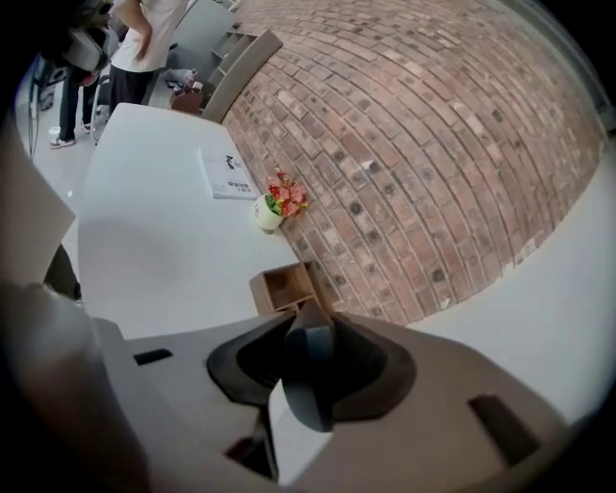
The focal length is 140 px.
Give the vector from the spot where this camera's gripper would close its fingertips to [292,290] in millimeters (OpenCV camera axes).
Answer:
(-51, 86, 310)

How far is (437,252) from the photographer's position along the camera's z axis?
1.145 feet

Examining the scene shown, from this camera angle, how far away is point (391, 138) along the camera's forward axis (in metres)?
0.344

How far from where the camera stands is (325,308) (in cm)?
38.4

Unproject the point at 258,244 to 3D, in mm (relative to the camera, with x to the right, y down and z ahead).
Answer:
(-178, 1, 468)

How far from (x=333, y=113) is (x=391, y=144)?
233 mm

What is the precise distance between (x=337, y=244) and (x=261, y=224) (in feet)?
0.913

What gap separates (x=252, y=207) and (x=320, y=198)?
0.253 metres

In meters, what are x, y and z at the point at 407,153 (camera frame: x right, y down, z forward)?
(0.277, -0.261, 0.334)

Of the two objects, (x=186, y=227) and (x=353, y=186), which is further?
(x=353, y=186)

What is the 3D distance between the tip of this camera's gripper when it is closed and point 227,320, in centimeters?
28.2

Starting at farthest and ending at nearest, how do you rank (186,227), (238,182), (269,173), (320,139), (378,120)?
(269,173) → (238,182) → (320,139) → (378,120) → (186,227)

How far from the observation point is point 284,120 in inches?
19.36

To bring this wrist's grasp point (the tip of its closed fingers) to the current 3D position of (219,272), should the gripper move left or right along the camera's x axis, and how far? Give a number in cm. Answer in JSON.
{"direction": "left", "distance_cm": 22.4}

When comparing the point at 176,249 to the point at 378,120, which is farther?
the point at 378,120

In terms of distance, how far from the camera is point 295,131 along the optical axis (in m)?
0.481

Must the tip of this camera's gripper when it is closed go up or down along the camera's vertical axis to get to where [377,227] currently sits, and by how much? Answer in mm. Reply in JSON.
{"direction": "up", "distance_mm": 102}

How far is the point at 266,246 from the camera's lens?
0.489 metres

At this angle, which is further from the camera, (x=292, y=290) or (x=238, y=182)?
(x=238, y=182)

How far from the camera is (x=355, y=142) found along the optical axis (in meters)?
0.395

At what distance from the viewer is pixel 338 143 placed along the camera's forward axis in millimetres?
422

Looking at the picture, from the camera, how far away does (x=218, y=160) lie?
1.606 ft

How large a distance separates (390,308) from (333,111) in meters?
0.721

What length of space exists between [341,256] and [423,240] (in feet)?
0.874

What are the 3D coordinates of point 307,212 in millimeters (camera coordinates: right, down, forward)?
(-15, -116, 526)

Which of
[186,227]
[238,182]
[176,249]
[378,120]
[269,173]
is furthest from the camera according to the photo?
[269,173]

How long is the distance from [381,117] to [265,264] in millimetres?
594
